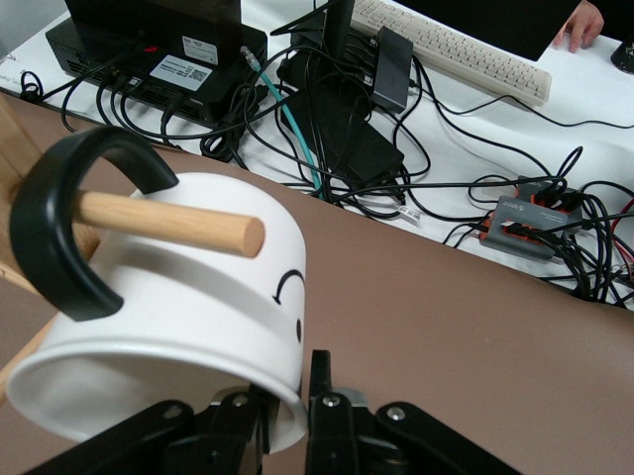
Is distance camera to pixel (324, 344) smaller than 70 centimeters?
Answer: yes
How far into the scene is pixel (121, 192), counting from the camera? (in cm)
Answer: 47.1
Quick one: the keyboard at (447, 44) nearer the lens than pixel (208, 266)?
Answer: no
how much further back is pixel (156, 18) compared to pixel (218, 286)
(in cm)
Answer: 38.5
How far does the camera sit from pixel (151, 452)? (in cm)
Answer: 10.0
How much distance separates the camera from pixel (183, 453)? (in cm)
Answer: 10.5
